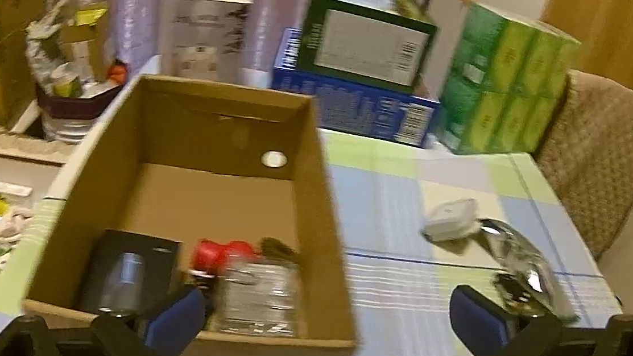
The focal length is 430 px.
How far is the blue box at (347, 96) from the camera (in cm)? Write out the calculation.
Actual size ≈ 28.3 cm
Edges: (276, 60), (425, 137)
Size in pixels = sqrt((425 - 276)^2 + (137 - 60)^2) = 168 px
Distance from the camera = focal length * actual size / size in pixels = 430 * 28.3 / 168 = 72.4 cm
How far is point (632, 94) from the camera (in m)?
0.825
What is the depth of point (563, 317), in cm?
43.7
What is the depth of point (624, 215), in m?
0.988
